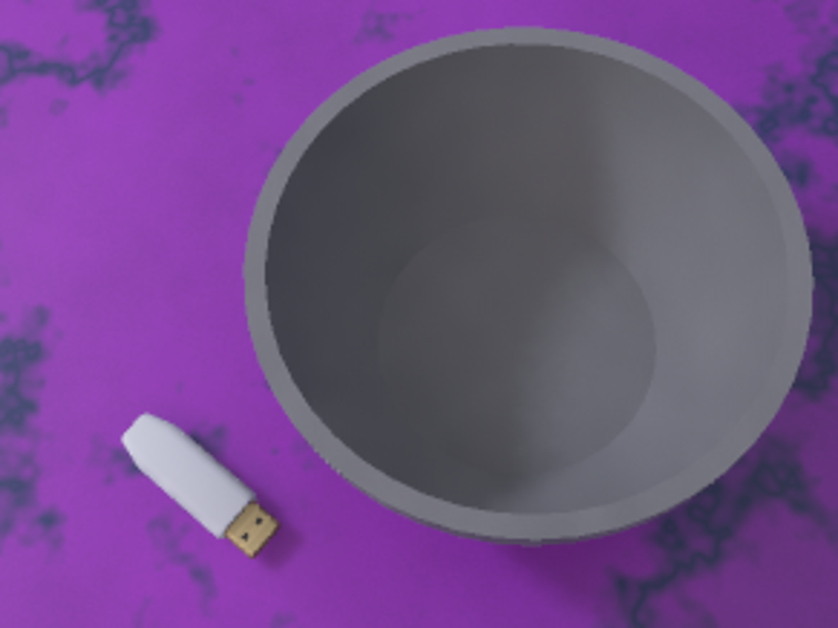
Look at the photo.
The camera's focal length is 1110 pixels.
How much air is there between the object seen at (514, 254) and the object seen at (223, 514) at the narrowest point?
2.2 cm
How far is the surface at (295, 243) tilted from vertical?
14°
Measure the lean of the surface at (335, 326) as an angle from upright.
32°
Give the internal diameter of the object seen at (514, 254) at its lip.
8.4 cm
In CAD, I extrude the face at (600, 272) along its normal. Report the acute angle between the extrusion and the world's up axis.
0°
